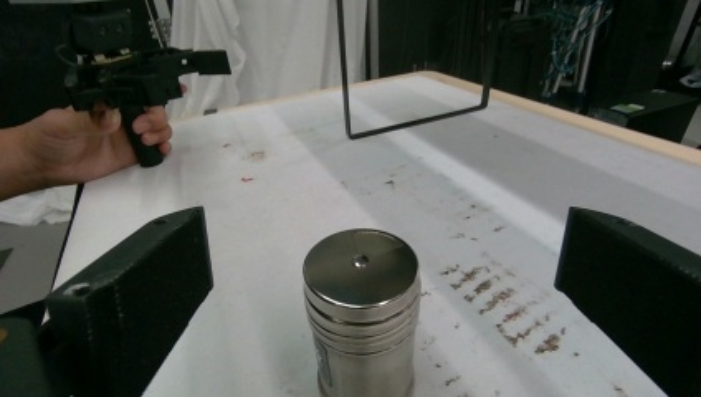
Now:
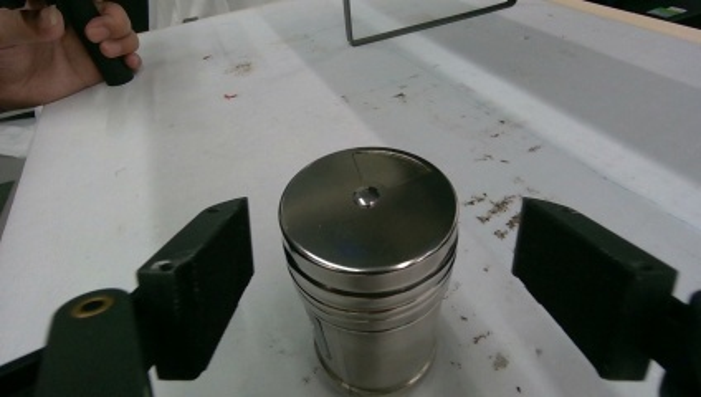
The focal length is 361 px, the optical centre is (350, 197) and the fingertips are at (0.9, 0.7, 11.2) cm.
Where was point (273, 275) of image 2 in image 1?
[285, 328]
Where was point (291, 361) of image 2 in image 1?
out of view
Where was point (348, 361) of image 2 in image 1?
[345, 385]
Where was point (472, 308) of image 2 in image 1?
[444, 358]
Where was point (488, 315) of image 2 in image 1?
[458, 363]
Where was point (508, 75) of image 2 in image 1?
[479, 167]
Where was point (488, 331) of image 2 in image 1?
[457, 376]
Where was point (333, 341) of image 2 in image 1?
[335, 367]
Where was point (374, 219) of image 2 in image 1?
[364, 275]
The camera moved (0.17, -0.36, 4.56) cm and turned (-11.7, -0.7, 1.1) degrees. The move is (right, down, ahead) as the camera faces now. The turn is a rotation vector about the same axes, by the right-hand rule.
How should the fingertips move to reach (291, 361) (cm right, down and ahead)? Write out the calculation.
Same point in image 1: out of view, so can't triangulate
Estimated depth ≈ 13.4 cm
Right of the camera = (x − centre x) × depth ÷ focal length = (291 − 350) × 13.4 ÷ 361 = -2.2 cm
Down from the camera = (y − centre y) × depth ÷ focal length = (361 − 197) × 13.4 ÷ 361 = 6.1 cm
From the fingertips = (right, down, depth) − fingertips = (-2.2, 6.1, 13.4) − (0.9, 0.7, 11.2) = (-3.1, 5.4, 2.2) cm
Is that point where the fingertips would close? no
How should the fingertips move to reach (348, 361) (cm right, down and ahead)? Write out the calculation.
Same point in image 1: (345, 385)
Lens distortion: small
With the camera's turn undone = (345, 385) rotated by (11.7, 0.7, -1.1) degrees = (352, 299)
Disparity in y = 299 − 361 = -62 px
Pixels from centre = 299 − 197 = 102 px
Depth = (focal length × move down − pixels from centre × move ahead) ÷ disparity = (361 × (-0.36) − 102 × 4.56) ÷ (-62) = (-129.96 − 465.12) ÷ (-62) = -595.08 ÷ (-62) = 9.6 cm
Right of the camera = (x − centre x) × depth ÷ focal length = (348 − 350) × 9.6 ÷ 361 = -0.1 cm
Down from the camera = (y − centre y) × depth ÷ focal length = (361 − 197) × 9.6 ÷ 361 = 4.4 cm
From the fingertips = (right, down, depth) − fingertips = (-0.1, 4.4, 9.6) − (0.9, 0.7, 11.2) = (-1.0, 3.7, -1.6) cm
Is that point where the fingertips would close? no
